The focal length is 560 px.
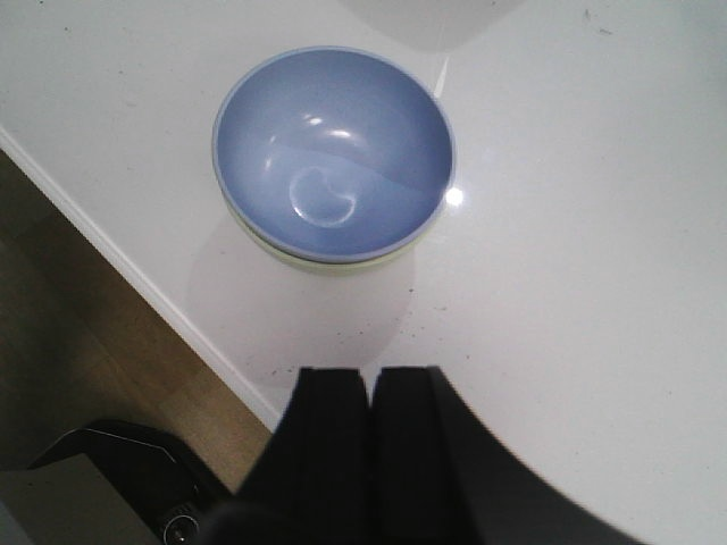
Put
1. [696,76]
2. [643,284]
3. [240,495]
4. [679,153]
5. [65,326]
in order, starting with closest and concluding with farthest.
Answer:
1. [240,495]
2. [643,284]
3. [679,153]
4. [696,76]
5. [65,326]

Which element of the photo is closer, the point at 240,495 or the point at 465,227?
the point at 240,495

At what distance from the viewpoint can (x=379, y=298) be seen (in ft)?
1.16

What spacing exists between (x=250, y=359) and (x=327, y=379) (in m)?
0.24

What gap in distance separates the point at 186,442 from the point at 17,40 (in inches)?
29.80

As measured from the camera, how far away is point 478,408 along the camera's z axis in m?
0.33

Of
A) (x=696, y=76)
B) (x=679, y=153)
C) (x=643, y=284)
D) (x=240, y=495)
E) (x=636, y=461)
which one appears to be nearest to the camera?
(x=240, y=495)

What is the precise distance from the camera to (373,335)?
1.127 ft

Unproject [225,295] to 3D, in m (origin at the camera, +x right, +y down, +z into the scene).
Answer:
(-0.084, 0.023, 0.349)

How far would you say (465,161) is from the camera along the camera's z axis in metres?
0.40

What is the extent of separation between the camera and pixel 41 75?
409 mm

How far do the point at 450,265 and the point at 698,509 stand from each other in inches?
7.63

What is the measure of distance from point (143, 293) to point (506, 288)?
0.23 meters

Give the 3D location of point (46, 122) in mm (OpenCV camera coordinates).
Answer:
(-218, -96, 393)

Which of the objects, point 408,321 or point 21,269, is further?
point 21,269

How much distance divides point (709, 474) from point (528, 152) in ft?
0.75

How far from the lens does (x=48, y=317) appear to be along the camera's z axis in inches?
42.60

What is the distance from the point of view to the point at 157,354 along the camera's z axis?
1.06m

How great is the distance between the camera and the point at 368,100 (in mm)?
353

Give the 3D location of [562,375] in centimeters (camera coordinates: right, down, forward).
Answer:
(12.3, 7.0, 34.0)

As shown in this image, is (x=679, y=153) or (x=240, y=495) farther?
(x=679, y=153)

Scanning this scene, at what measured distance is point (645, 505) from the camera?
312 millimetres

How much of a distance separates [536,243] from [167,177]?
25.3cm
